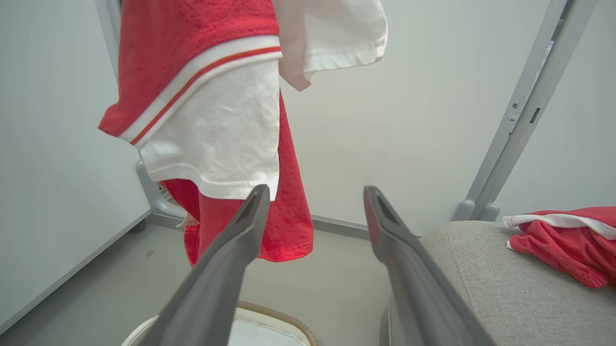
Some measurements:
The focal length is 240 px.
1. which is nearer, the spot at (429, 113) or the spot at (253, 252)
spot at (253, 252)
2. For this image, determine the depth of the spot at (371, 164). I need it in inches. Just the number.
25.9
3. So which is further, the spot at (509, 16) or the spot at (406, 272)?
spot at (509, 16)
